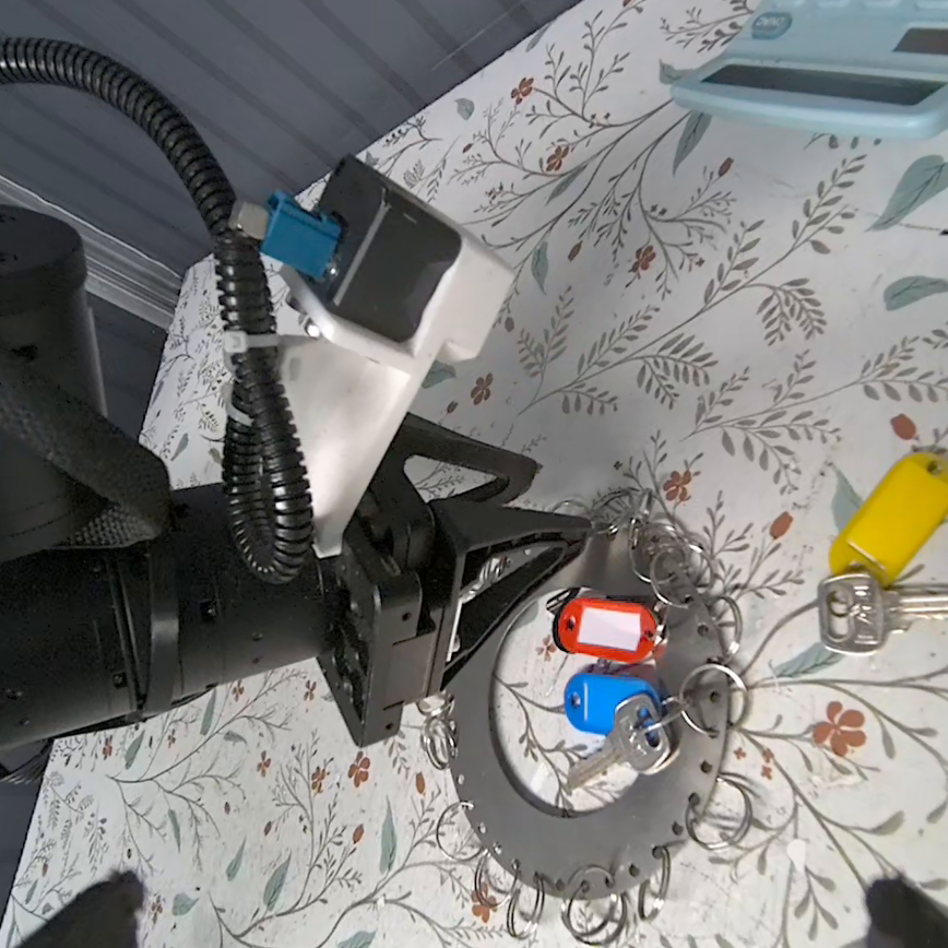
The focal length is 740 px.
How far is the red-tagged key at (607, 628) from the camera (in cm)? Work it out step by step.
True size ≈ 4.1 cm
Edge pixels: (556, 618), (659, 639)
Size in pixels = √((659 - 556)² + (639 - 618)²) = 105 px
Distance = focal length · true size / size in pixels = 740 · 4.1 / 105 = 28.9 cm
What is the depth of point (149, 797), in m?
0.528
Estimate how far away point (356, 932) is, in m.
0.353
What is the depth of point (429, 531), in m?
0.220
